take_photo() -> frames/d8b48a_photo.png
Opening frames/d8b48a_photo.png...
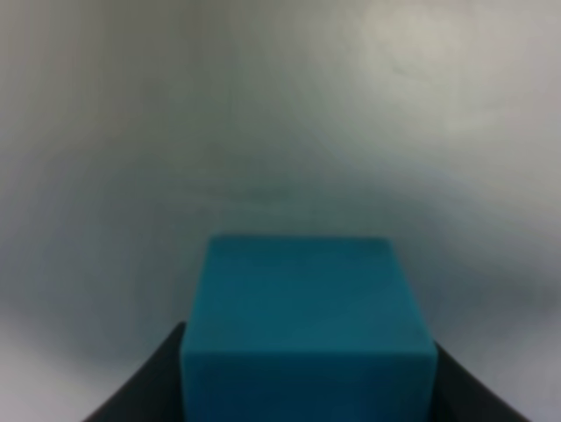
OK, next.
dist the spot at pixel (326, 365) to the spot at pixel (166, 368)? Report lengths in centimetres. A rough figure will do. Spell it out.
three centimetres
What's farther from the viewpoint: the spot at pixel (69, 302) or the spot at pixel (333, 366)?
the spot at pixel (69, 302)
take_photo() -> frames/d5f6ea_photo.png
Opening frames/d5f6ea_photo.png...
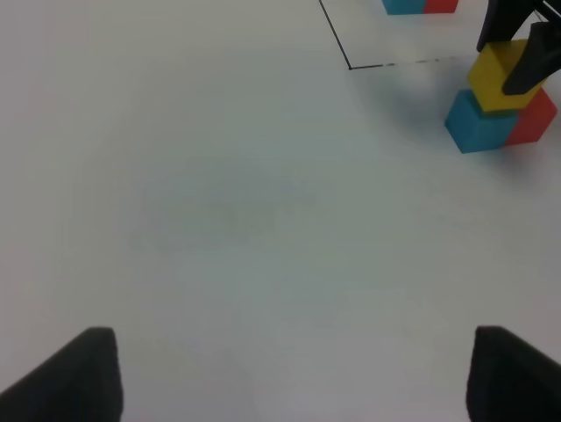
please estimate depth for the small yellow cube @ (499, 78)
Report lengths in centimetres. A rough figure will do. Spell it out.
forty-one centimetres
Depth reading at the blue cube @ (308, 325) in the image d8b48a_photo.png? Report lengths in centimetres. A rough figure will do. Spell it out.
nine centimetres
